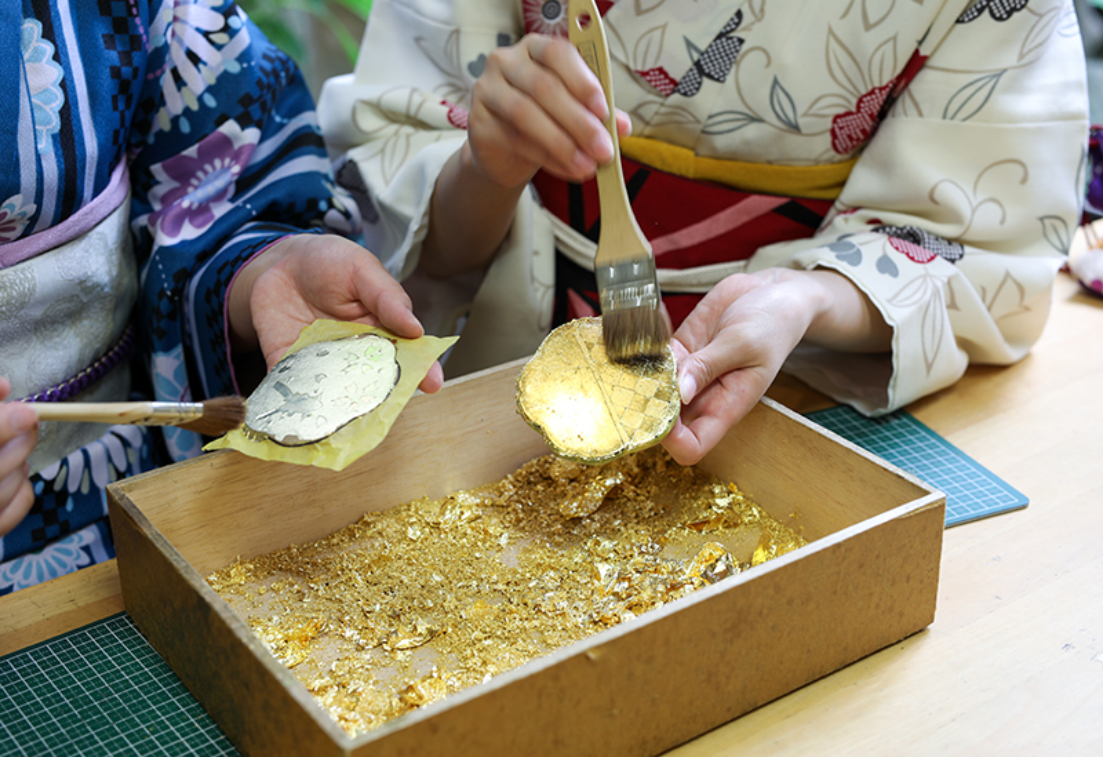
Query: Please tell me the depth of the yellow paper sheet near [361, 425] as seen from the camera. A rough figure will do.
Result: 71cm
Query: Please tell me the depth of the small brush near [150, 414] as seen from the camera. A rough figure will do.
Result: 64cm
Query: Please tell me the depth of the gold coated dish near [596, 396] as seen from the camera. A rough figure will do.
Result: 75cm
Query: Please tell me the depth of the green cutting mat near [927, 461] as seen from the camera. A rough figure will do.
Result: 87cm
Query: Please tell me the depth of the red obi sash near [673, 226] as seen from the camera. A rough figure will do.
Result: 94cm
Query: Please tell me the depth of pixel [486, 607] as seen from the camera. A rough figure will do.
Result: 73cm
